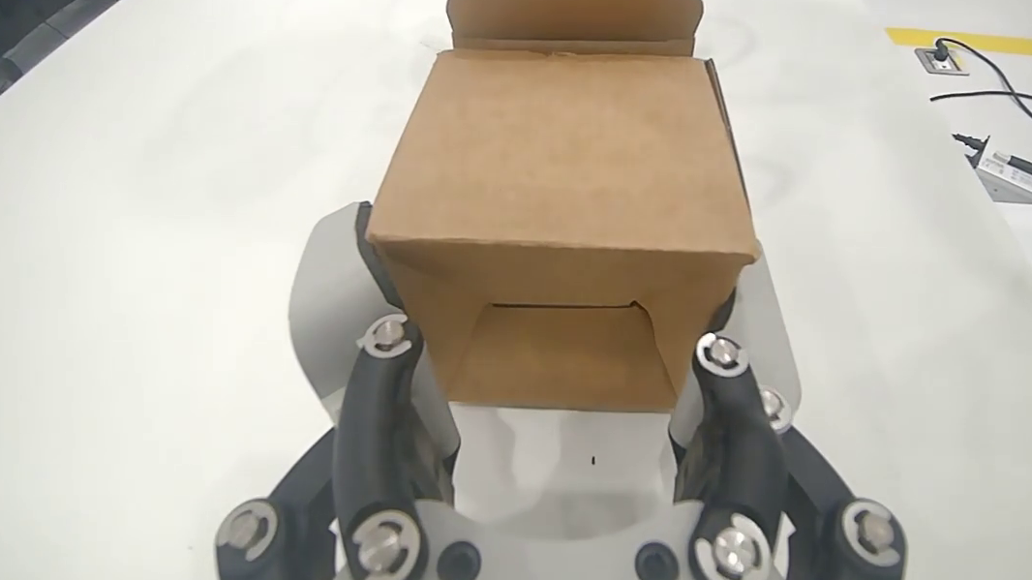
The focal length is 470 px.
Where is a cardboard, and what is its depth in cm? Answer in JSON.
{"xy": [560, 226], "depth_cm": 9.2}
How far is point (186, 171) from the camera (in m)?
0.229
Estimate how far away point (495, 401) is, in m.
0.148
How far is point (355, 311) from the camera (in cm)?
8.8
